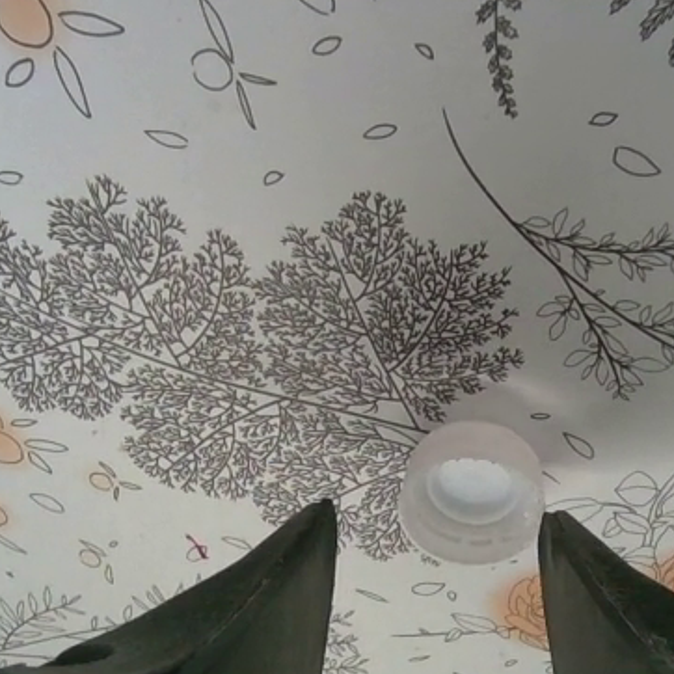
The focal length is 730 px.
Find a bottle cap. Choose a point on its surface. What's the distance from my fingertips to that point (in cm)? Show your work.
Where the fingertips would meet: pixel (436, 521), depth: about 14.9 cm
Bottle cap: pixel (473, 492), depth: about 15.9 cm
Forward = object depth - fingertip depth = 15.9 - 14.9 = 1.0 cm
Right of the fingertips: about 0.8 cm
Down from the fingertips: about -0.5 cm
Distance = sqrt(forward^2 + right^2 + down^2) = sqrt(1.0^2 + 0.8^2 + (-0.5)^2) = 1.4 cm
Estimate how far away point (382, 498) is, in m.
0.17
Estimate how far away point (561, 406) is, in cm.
15.2
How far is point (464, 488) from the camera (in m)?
0.16
